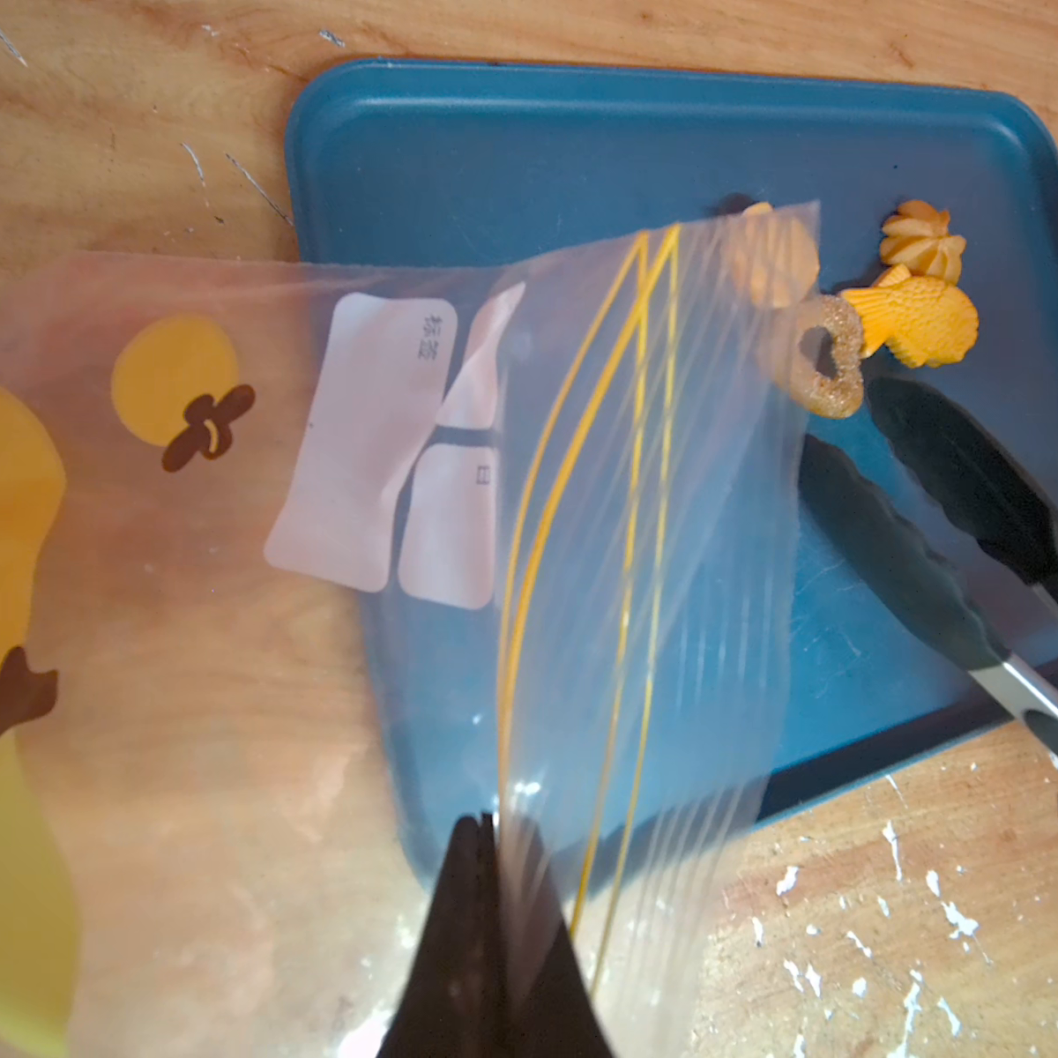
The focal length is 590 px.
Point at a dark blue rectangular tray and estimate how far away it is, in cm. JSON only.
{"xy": [517, 139], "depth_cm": 22.6}
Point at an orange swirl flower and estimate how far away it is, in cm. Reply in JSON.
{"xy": [920, 240], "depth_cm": 26.5}
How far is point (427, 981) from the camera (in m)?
0.065
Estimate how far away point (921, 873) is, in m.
0.242
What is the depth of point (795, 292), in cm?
25.4
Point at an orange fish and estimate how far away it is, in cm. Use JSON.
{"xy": [916, 323], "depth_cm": 25.3}
